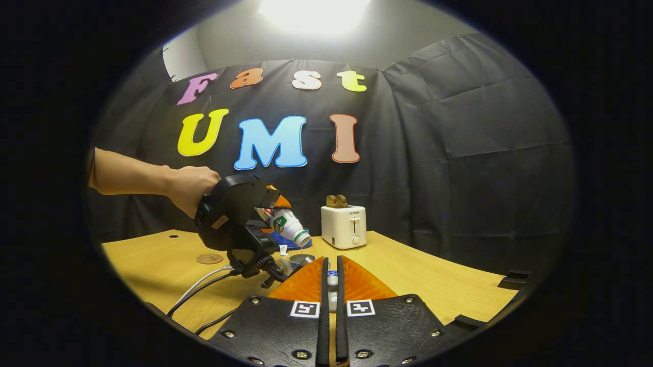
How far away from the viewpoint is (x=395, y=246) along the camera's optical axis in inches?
19.22

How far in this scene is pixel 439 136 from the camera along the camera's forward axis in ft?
1.880

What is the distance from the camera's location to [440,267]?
0.267 meters

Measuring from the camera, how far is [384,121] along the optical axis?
33.97 inches

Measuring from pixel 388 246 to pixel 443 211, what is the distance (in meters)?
0.287

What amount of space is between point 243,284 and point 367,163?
2.668 ft

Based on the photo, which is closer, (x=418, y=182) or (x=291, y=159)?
(x=418, y=182)

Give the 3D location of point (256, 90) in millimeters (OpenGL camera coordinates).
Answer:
(-458, 709, -802)

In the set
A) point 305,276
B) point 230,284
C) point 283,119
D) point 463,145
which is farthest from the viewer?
point 283,119

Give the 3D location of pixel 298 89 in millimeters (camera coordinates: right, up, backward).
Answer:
(-192, 720, -860)

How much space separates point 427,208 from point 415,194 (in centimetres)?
10.1

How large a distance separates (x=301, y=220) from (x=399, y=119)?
33.19 inches

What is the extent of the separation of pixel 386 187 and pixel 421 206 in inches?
8.71

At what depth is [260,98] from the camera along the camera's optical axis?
79.5cm

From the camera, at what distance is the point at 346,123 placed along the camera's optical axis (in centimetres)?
85.7

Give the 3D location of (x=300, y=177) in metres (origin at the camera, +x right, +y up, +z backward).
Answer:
(-0.131, 0.058, -0.773)

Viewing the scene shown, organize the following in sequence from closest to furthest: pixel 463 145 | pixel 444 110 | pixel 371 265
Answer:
pixel 371 265 < pixel 463 145 < pixel 444 110

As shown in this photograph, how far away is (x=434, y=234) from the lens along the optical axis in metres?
0.547

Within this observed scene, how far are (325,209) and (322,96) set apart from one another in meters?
0.784

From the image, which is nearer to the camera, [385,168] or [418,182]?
[418,182]

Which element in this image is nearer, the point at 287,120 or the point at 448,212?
the point at 448,212

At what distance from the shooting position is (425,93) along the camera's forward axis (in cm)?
62.6

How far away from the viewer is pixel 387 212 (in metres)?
0.780
